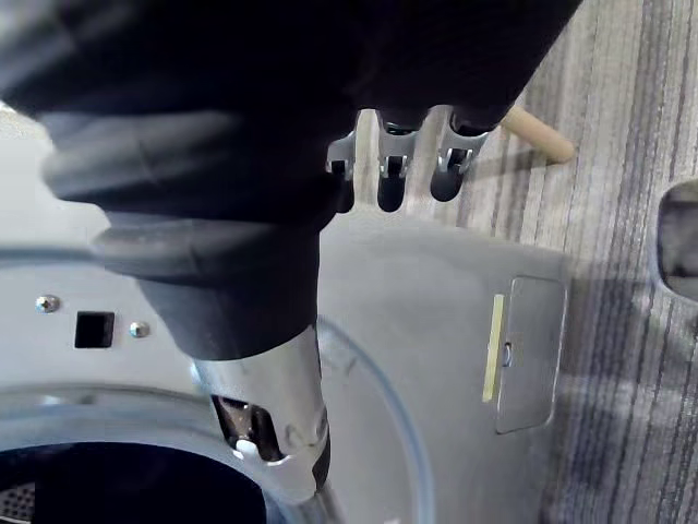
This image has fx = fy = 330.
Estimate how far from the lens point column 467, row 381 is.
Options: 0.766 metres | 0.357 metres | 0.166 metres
0.357 metres
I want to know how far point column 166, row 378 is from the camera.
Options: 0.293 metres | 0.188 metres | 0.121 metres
0.188 metres
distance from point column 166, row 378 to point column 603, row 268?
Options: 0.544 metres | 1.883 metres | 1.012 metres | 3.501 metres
0.544 metres
